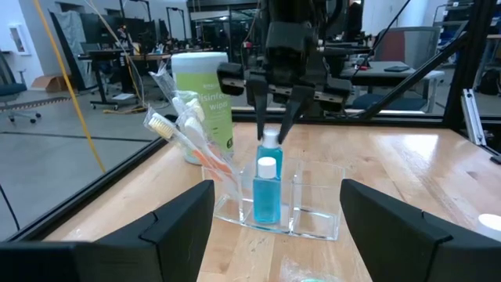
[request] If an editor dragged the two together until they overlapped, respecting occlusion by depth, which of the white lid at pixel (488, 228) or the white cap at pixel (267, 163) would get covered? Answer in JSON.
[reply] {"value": "the white cap"}
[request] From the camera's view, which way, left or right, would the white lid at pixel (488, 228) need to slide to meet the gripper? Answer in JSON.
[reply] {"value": "left"}
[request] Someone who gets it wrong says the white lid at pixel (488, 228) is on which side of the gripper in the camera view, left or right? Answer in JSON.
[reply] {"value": "left"}
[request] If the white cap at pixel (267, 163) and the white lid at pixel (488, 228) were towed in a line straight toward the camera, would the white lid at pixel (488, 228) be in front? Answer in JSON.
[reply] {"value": "yes"}
